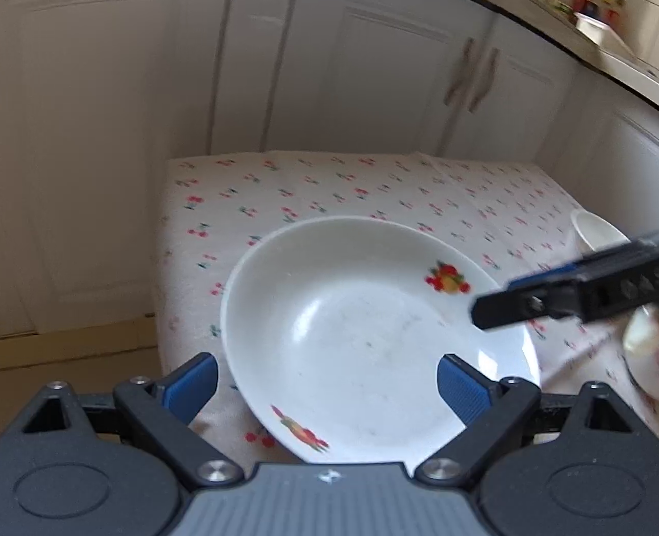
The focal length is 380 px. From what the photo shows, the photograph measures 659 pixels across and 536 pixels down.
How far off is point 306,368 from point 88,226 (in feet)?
1.624

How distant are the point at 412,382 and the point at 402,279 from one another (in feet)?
0.250

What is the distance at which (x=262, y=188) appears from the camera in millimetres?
308

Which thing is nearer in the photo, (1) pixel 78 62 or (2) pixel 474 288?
(2) pixel 474 288

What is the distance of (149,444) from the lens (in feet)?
0.231

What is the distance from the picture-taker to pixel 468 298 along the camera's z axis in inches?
9.58

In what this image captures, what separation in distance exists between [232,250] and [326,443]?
14.3 cm

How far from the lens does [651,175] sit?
61.3 centimetres

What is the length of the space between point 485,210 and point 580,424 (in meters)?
0.349

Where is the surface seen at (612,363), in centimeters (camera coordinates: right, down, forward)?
(24.0, 8.1, 25.1)

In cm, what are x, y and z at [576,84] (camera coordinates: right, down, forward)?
(62.3, -46.3, 73.2)

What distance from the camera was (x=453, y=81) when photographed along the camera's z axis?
2.029ft

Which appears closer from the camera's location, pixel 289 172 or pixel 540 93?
pixel 289 172

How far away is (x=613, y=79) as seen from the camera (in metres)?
0.633

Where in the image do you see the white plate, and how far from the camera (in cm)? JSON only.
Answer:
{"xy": [375, 344], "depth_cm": 21.9}

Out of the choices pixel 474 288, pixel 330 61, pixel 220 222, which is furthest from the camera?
pixel 330 61

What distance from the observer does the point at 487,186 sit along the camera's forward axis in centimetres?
43.0

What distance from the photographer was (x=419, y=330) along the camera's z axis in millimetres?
235
